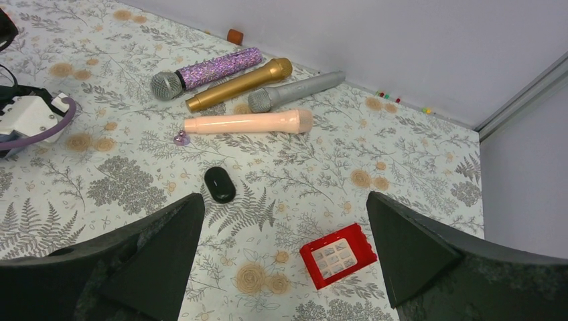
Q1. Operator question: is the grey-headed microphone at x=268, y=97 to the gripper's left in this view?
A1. yes

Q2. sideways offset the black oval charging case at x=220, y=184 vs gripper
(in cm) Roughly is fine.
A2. left 11 cm

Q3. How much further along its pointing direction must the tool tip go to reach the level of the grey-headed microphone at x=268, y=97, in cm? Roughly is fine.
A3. 37 cm

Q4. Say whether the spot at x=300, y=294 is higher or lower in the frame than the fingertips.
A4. lower

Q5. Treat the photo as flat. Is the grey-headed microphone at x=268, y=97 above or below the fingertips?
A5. above

